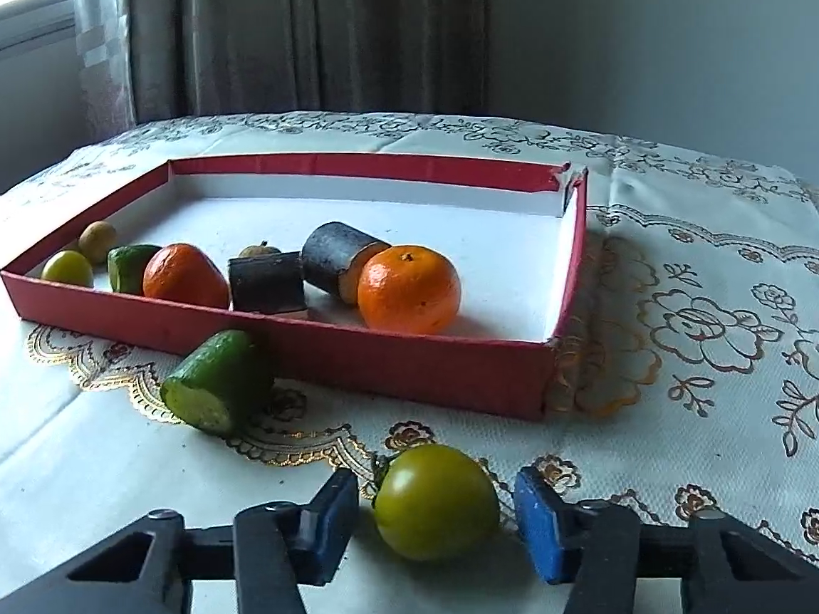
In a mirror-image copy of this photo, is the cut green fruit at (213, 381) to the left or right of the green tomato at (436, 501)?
right
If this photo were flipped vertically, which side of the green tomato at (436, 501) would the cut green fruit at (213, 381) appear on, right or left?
left
